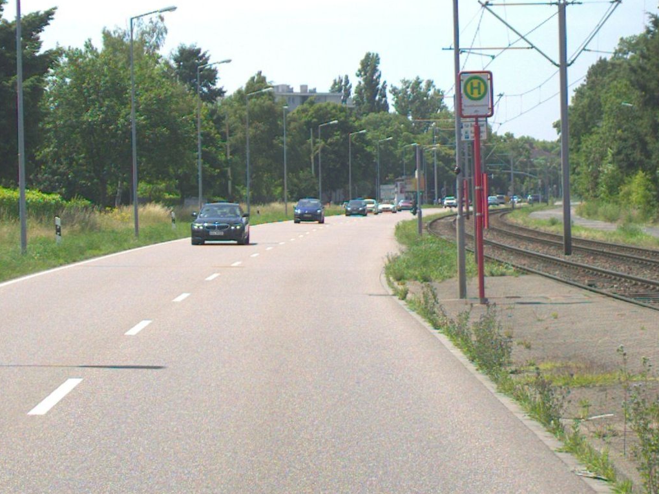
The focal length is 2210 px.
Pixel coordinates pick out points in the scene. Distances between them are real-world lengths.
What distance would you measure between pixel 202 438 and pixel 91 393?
125 inches

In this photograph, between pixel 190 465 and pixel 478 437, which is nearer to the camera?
pixel 190 465

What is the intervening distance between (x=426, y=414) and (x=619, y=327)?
8.90 metres

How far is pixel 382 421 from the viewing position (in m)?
15.4

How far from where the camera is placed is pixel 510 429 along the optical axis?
15.1 meters

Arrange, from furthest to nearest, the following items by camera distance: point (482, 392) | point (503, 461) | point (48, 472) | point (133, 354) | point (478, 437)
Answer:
1. point (133, 354)
2. point (482, 392)
3. point (478, 437)
4. point (503, 461)
5. point (48, 472)

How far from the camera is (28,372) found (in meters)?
19.3

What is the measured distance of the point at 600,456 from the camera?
517 inches

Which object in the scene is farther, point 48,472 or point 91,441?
point 91,441

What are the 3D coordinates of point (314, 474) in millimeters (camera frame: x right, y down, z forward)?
(-86, 1276, 12523)

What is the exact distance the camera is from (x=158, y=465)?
1272cm

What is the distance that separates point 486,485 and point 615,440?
177 centimetres

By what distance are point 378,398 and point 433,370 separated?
2.95 meters

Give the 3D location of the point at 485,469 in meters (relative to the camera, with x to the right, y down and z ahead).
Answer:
(0.90, 1.29, 12.89)

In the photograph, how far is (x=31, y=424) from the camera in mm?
14927

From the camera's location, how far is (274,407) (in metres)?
16.4

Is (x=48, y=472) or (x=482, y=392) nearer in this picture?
(x=48, y=472)

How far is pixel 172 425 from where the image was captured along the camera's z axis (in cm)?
1498

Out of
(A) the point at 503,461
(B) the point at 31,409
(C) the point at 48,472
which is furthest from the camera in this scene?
(B) the point at 31,409

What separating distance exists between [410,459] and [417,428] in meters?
1.74

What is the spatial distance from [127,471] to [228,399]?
447 centimetres

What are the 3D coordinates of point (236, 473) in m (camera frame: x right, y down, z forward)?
(-0.53, 1.27, 12.52)

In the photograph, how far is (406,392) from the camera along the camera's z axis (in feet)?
58.2
